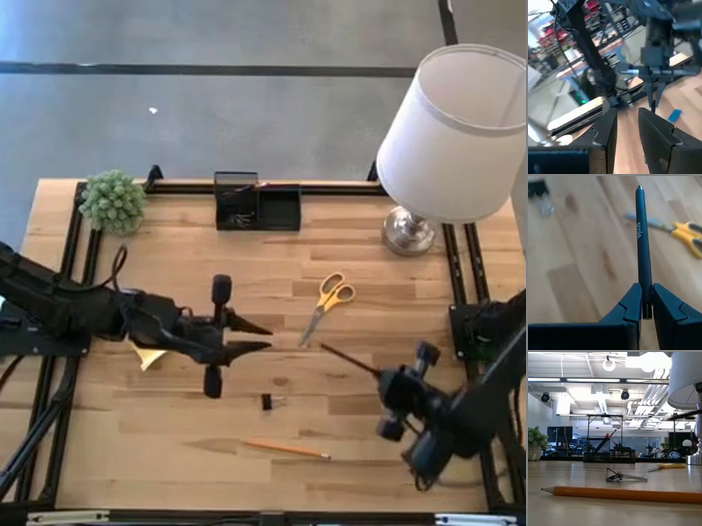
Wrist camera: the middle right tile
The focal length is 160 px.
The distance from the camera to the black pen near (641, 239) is 4.7 inches.
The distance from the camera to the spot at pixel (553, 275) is 8.5 inches.
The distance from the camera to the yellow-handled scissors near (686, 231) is 11.8 inches.
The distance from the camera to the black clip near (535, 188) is 9.7 inches.
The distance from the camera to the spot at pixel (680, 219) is 12.4 inches.
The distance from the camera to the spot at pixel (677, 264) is 10.7 inches.
